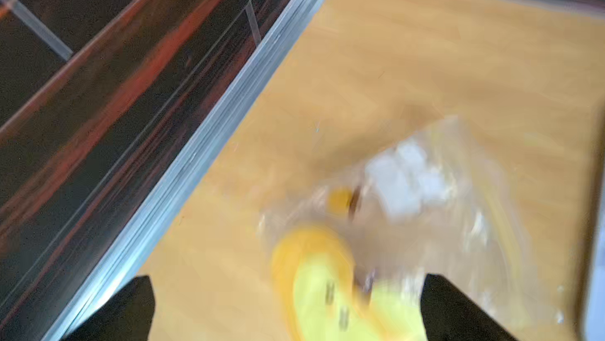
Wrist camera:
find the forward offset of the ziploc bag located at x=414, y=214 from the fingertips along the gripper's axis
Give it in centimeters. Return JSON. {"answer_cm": 16}
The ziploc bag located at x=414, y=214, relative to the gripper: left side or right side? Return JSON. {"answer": "right"}
